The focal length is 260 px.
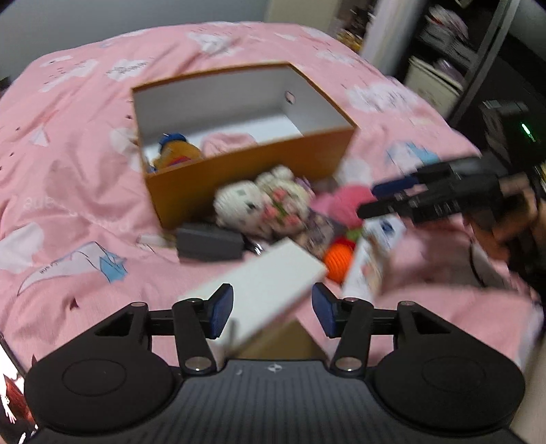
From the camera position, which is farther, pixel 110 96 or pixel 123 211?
pixel 110 96

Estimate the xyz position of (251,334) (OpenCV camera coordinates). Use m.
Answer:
(-0.016, 0.085, 0.181)

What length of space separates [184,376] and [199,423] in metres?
0.019

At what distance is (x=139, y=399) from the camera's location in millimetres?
42

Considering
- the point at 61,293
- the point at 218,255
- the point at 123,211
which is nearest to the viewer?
the point at 61,293

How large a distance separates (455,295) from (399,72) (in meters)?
2.434

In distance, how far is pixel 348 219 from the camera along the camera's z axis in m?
0.317

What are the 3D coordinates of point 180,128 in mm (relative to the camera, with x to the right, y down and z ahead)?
(-178, -179, 446)

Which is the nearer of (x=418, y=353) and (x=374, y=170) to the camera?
(x=418, y=353)

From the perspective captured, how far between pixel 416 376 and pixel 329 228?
274 mm

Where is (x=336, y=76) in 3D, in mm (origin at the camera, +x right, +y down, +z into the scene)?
(220, -505, 767)

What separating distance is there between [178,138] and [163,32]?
65.8 centimetres

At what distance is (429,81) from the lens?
1.631m

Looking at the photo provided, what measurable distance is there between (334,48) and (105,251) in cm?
131.9

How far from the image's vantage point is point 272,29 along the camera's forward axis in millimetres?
1144

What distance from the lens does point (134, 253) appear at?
0.271 meters

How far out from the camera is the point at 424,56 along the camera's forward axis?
1609 mm

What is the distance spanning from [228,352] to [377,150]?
41.9 centimetres

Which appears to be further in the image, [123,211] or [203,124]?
[203,124]

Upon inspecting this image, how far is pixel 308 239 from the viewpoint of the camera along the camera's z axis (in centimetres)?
31.4

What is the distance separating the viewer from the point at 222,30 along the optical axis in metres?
0.923

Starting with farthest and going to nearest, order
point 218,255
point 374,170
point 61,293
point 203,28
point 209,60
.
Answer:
point 203,28 > point 209,60 > point 374,170 > point 218,255 > point 61,293

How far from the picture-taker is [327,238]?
1.015 ft
